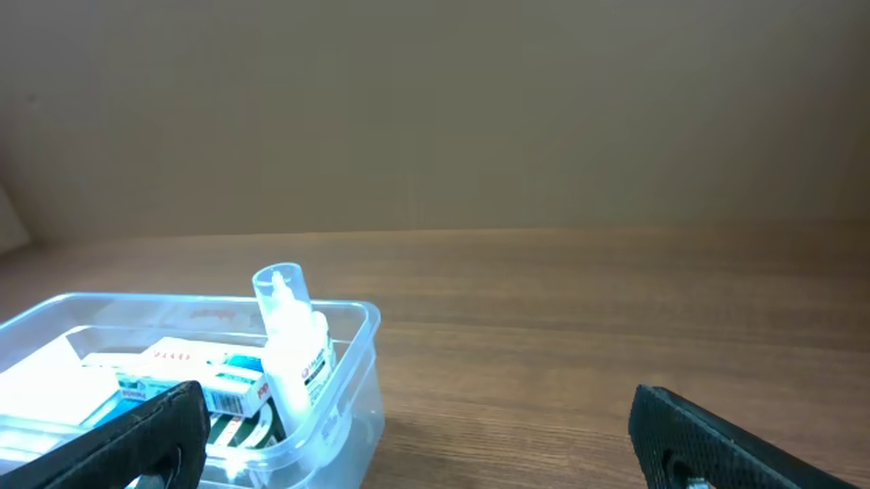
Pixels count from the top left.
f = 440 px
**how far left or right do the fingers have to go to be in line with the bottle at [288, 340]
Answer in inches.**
left: 3.5

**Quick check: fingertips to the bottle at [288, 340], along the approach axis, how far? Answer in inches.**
5.9

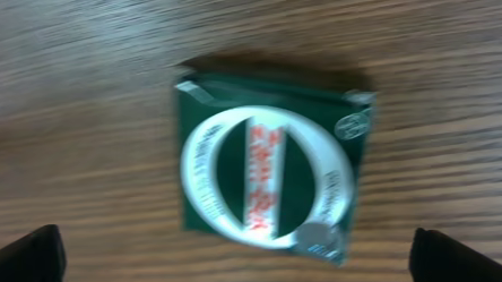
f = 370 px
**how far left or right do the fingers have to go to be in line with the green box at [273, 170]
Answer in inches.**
right: 0.3

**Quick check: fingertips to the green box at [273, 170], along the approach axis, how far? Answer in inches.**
1.1

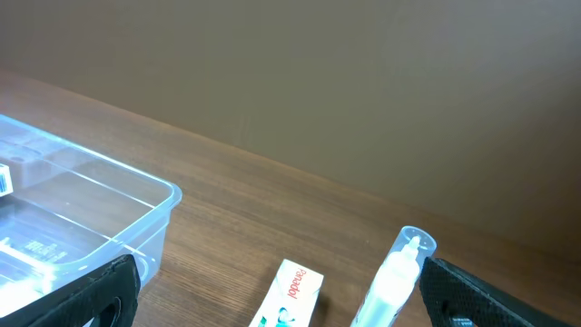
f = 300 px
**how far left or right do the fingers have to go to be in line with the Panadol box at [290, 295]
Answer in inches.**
right: 0.1

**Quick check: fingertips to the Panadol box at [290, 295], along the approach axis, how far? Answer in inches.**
5.7

